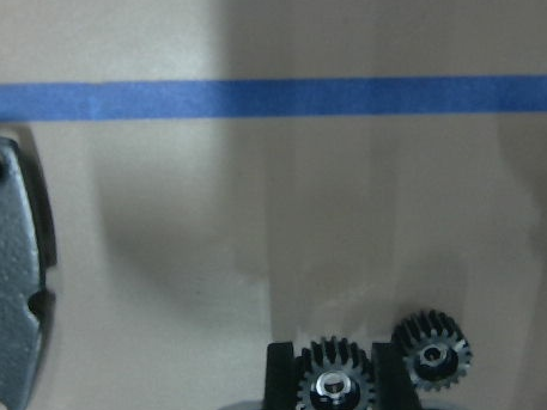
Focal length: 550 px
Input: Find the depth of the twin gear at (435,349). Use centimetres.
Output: About 17 centimetres from the camera.
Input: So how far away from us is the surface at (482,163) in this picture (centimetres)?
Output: It's about 15 centimetres away.
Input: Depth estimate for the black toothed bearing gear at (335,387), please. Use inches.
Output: Around 6 inches.
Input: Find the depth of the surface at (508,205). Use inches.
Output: Around 6 inches.
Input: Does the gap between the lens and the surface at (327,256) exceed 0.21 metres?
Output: Nope.
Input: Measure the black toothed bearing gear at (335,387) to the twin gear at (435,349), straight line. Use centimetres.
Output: Somewhere around 3 centimetres.
